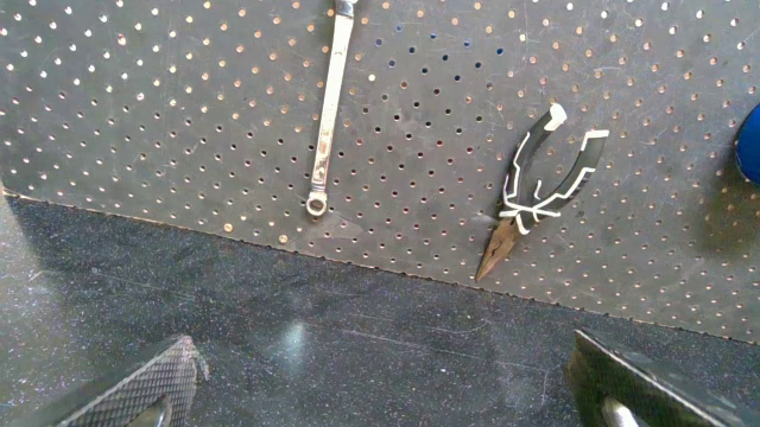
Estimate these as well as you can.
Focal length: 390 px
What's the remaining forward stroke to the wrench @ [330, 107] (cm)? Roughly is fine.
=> 24
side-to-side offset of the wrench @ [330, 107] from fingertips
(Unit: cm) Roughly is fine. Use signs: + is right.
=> -5
